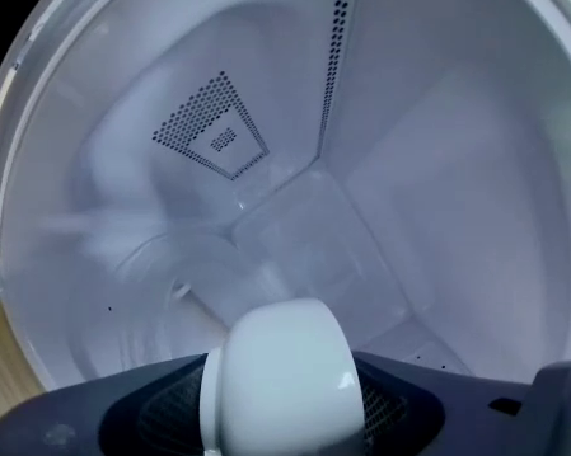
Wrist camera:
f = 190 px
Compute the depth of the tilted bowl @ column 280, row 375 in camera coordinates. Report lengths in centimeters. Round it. Depth: 5 centimeters.
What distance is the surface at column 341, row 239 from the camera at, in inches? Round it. Looks like 10 inches.
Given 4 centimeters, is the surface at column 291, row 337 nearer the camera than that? No.
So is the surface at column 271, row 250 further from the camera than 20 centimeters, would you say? Yes.
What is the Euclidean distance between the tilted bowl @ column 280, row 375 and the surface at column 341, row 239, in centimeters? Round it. Around 23 centimeters, point to point.
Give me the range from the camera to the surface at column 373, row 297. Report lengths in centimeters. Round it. Around 26 centimeters.
